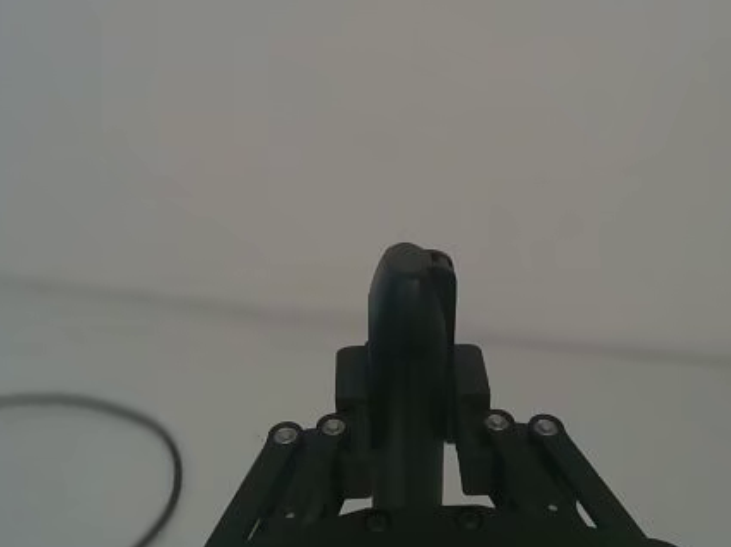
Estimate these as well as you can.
Seen from the camera, point <712, 401> lies at a depth of 38.5 cm.
Point <236, 418> lies at roughly 37.3 cm from the camera.
Of point <241, 200> and point <578, 28>, the one with the larger depth is point <241, 200>.
Out of point <253, 389> and point <573, 236>, closest to the camera is point <253, 389>.
From the viewpoint of this photo, point <449, 92> is 43.2 cm away.
From point <236, 418> to point <449, 92> it is 24.0 cm.
Measured point to point, point <241, 200> and point <253, 389> are 15.7 cm apart.
